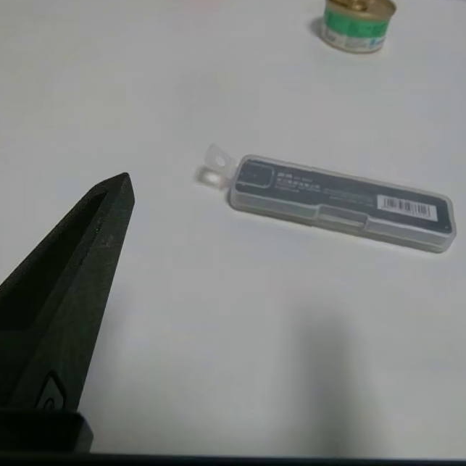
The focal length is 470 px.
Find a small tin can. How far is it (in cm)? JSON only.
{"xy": [359, 19], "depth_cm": 41.9}
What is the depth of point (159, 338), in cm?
21.1
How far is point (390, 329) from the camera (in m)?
0.231
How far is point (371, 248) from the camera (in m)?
0.268
